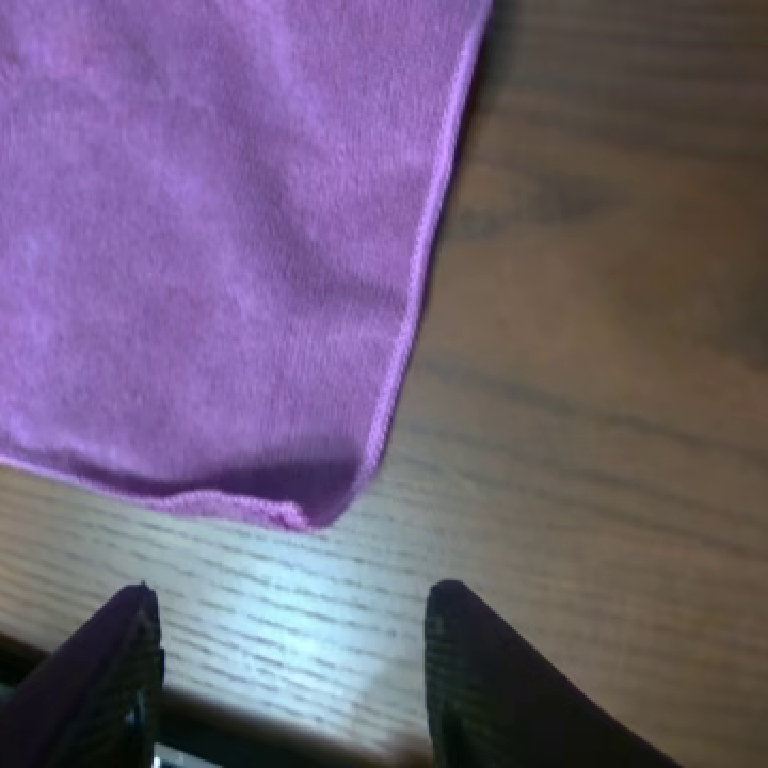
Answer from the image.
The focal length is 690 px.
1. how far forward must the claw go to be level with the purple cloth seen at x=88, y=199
about 18.3 cm
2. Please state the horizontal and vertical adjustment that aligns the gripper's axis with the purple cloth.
left: 7.2 cm; up: 2.7 cm
